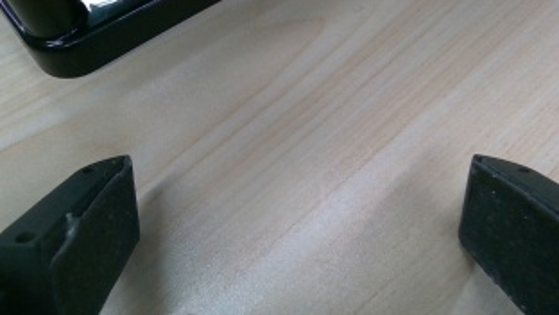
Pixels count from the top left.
| range to the black rack at pixel 51,17 (meters) | 0.11 |
| distance between pixel 303,126 and the black rack at pixel 51,17 (meters) | 0.08 |
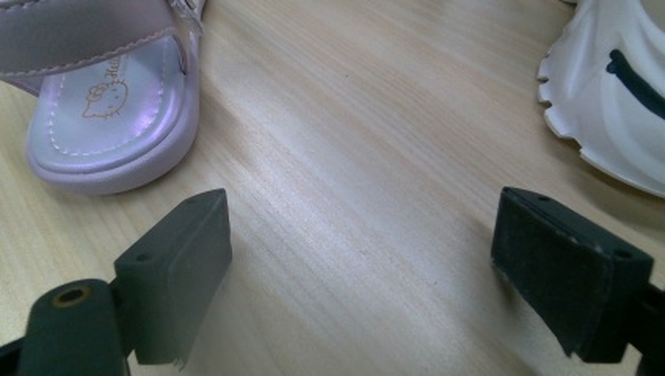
| range to the white sneaker sole at pixel 612,101 (meters) | 0.10 |
| distance between pixel 377,138 and the white sneaker sole at pixel 612,101 (meters) | 0.07 |
